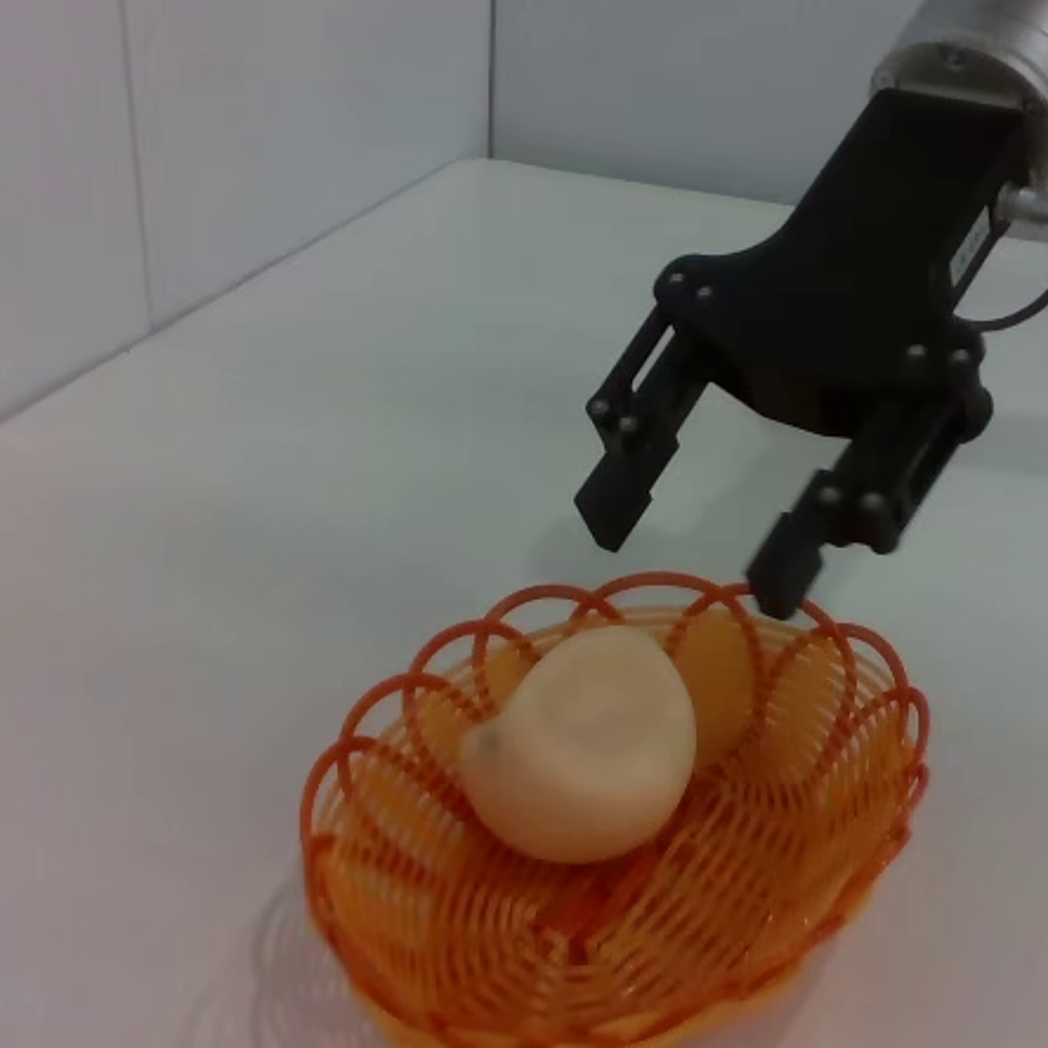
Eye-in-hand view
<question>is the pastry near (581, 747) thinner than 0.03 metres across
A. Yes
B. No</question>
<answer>B. No</answer>
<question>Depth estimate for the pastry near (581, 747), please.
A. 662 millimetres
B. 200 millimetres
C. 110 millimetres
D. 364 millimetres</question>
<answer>D. 364 millimetres</answer>
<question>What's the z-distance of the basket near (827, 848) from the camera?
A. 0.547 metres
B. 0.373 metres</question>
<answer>B. 0.373 metres</answer>
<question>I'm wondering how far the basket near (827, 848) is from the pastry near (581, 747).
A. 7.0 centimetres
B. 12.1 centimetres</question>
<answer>A. 7.0 centimetres</answer>
